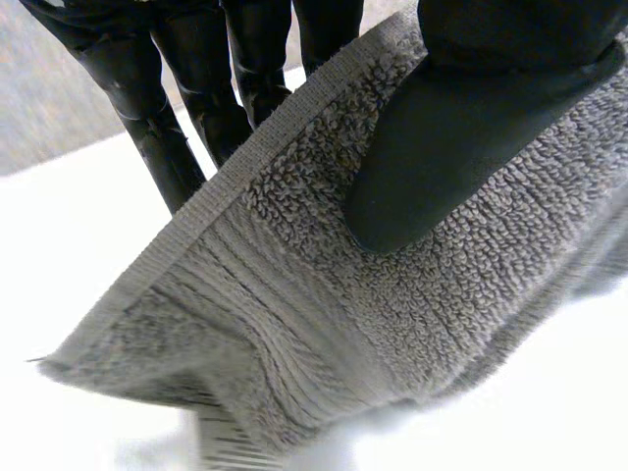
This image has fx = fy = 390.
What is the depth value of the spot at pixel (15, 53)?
It's about 51.4 cm away.
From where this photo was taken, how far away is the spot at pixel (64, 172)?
Maybe 53.5 cm.
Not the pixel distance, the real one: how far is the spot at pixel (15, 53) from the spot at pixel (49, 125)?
Best guess: 9.7 cm.
